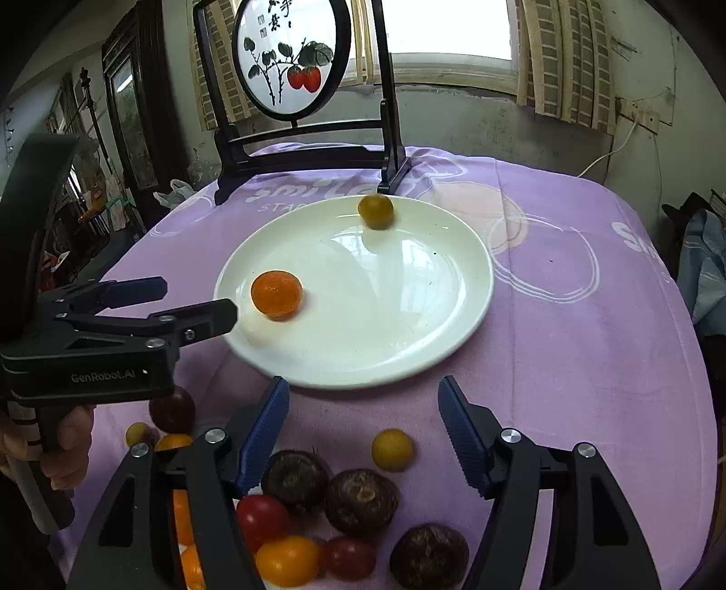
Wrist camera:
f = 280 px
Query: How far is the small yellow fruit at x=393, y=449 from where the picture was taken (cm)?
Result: approximately 14.8 cm
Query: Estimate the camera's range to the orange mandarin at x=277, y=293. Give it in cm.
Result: approximately 22.1 cm
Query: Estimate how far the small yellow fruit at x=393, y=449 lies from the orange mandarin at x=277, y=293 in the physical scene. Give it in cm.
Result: approximately 14.8 cm
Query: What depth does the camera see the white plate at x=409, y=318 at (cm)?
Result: approximately 23.0 cm
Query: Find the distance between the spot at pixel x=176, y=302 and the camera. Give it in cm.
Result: approximately 28.6 cm
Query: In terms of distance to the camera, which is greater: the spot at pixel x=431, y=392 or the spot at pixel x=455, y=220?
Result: the spot at pixel x=455, y=220
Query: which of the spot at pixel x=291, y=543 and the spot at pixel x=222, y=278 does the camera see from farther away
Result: the spot at pixel x=222, y=278
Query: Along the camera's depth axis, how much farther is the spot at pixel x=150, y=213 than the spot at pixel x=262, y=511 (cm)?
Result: approximately 123.2 cm
